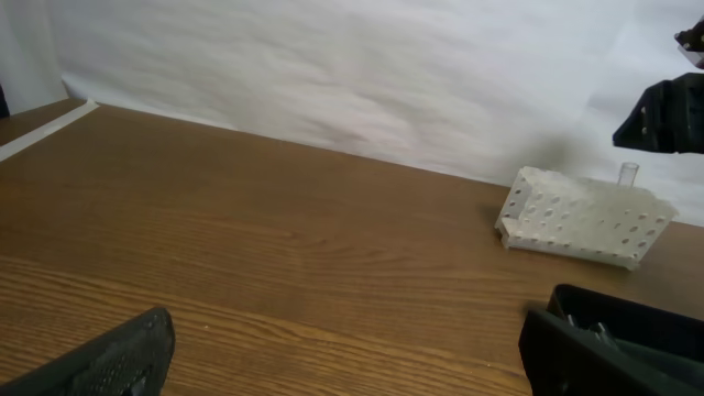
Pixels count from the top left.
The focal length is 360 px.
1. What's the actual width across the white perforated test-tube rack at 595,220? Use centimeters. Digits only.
10.1
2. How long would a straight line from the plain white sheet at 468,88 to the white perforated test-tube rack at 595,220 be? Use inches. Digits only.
10.4
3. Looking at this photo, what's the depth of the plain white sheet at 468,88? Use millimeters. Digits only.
562
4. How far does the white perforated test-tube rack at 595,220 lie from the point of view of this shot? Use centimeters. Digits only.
43.8
